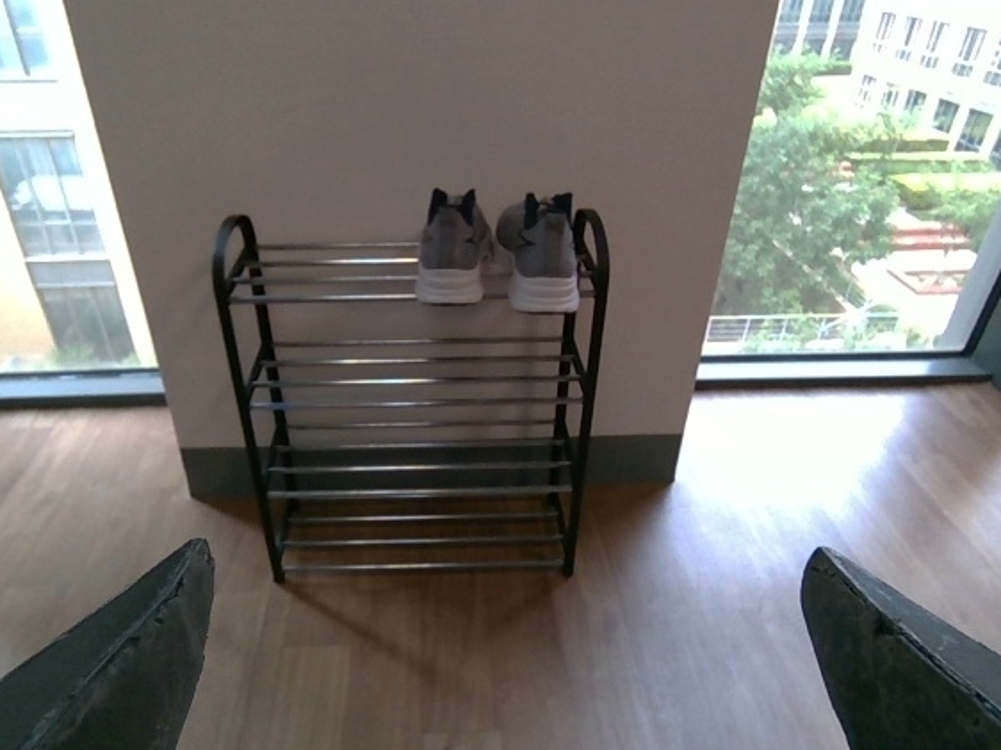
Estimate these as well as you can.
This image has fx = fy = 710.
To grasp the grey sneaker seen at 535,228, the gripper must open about three inches.
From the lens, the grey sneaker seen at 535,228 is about thirty-three inches away.
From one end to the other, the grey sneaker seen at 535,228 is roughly six inches.
